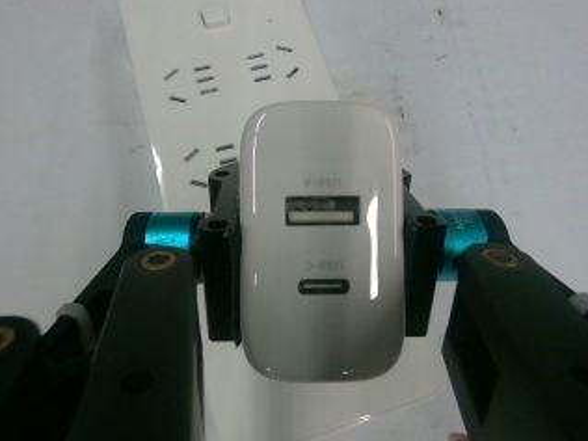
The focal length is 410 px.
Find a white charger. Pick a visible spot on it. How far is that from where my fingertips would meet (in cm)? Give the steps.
Where the fingertips would meet: at (304, 248), depth ≈ 11.2 cm
White charger: at (319, 240), depth ≈ 9.1 cm
Ahead = object depth - fingertip depth = 9.1 - 11.2 = -2.1 cm
Right of the fingertips ≈ 0.2 cm
Down from the fingertips ≈ -0.3 cm
Distance = √(ahead² + right² + down²) = √((-2.1)² + 0.2² + (-0.3)²) = 2.1 cm
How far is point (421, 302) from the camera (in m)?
0.09
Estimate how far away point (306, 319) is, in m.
0.09
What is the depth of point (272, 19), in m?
0.19
